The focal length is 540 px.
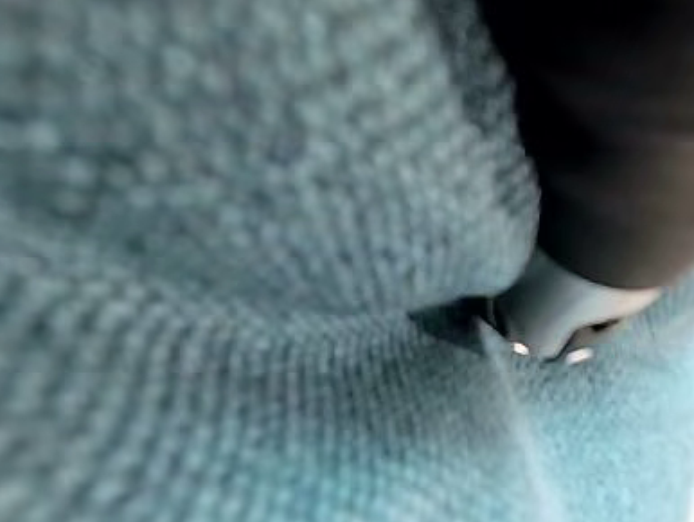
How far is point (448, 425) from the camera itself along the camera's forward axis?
0.075 m

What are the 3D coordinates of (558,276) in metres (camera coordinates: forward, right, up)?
(0.075, 0.030, -0.002)

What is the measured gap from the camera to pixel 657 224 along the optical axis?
6.3 cm

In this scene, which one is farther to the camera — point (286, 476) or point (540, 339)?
point (540, 339)

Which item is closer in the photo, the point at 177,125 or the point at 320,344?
the point at 177,125

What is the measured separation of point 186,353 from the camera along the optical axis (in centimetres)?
6.1

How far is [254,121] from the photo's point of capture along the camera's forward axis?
52 millimetres

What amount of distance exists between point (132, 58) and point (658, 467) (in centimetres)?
11.0

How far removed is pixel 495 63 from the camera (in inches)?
2.32

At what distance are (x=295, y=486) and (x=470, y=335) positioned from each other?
37 mm

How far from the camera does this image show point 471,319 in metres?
0.089

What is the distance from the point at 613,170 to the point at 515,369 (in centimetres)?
4.2

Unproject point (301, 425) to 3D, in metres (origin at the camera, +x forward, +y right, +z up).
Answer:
(0.066, -0.005, -0.019)

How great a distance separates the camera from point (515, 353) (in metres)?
0.091

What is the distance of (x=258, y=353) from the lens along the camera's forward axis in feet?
0.220

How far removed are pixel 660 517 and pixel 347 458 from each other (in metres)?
0.074

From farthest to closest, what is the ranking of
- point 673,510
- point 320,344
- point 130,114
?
point 673,510 → point 320,344 → point 130,114

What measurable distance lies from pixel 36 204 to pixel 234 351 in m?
0.025

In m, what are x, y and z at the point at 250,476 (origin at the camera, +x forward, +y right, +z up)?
(0.061, -0.010, -0.023)

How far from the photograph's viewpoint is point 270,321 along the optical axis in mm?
69

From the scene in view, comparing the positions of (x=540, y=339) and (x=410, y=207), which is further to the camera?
(x=540, y=339)

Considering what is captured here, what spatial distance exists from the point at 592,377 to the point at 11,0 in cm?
9.6

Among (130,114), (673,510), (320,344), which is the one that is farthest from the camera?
(673,510)
